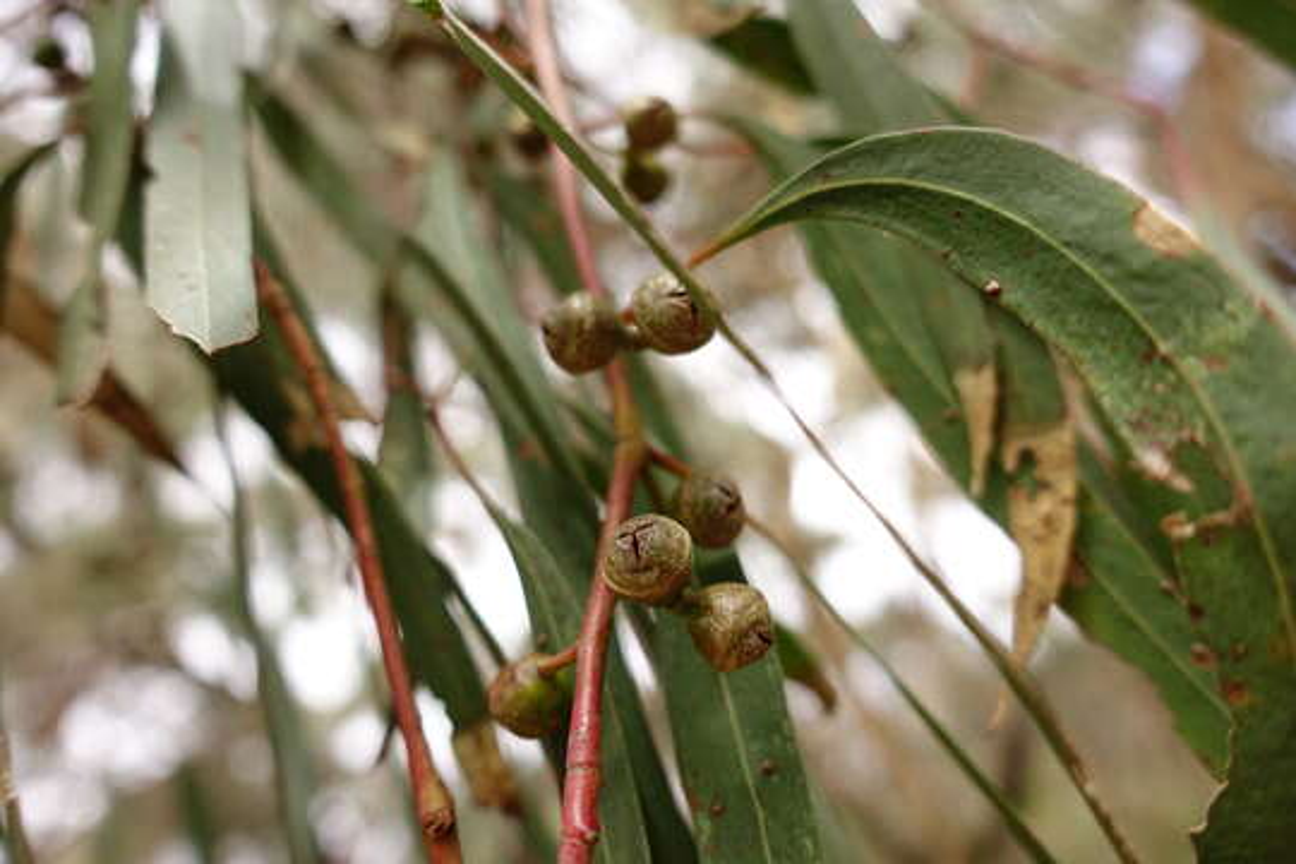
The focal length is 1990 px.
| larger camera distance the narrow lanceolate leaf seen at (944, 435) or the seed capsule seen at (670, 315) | narrow lanceolate leaf |
